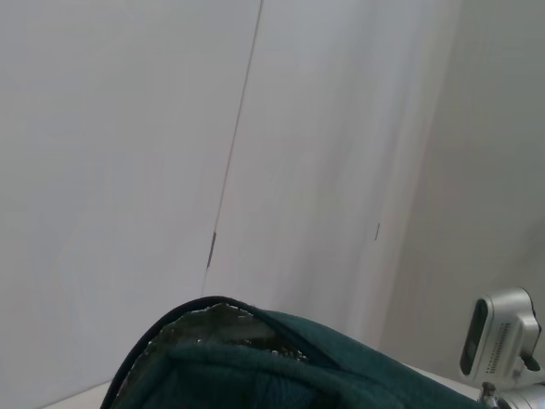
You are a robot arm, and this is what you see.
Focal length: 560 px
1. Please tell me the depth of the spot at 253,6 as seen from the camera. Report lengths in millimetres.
596
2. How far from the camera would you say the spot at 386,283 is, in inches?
56.9
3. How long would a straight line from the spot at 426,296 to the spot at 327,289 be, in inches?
21.8
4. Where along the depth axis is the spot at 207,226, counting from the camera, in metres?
0.618
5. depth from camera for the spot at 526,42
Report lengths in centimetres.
142.0
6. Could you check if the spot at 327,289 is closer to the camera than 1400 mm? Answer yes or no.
Yes.
